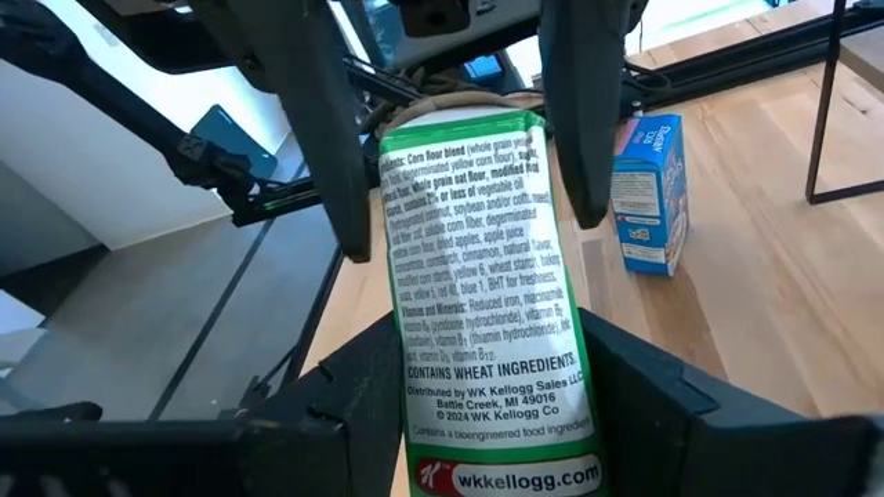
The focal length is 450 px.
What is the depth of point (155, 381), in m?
2.10
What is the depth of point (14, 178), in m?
3.08
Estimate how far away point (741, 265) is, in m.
0.38
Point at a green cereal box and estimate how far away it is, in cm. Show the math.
Pixel: (482, 298)
Opposite edges: (396, 316), (573, 299)
Span in pixels = √((573 − 396)² + (316 − 299)²) = 178 px
True span ≈ 3.4 cm
Distance from the camera = focal length × true span / span in pixels = 450 × 3.4 / 178 = 8.6 cm
